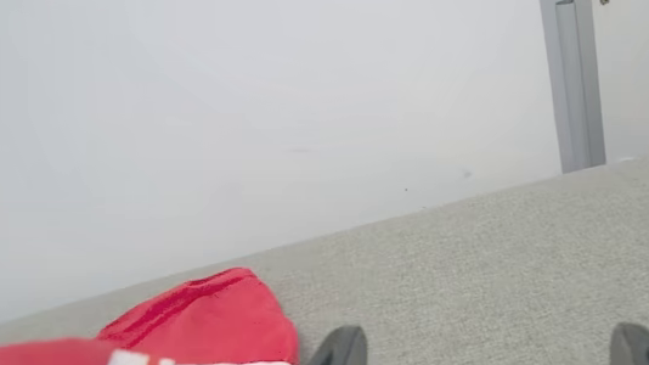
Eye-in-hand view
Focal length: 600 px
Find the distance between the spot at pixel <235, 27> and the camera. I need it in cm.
56.5cm
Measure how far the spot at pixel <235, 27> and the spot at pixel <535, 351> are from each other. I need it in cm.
40.7cm
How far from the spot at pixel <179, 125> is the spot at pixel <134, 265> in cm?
15.3cm
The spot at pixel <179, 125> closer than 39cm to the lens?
nope
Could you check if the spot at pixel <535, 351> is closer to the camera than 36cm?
yep
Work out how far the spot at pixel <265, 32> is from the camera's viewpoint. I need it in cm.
56.7cm
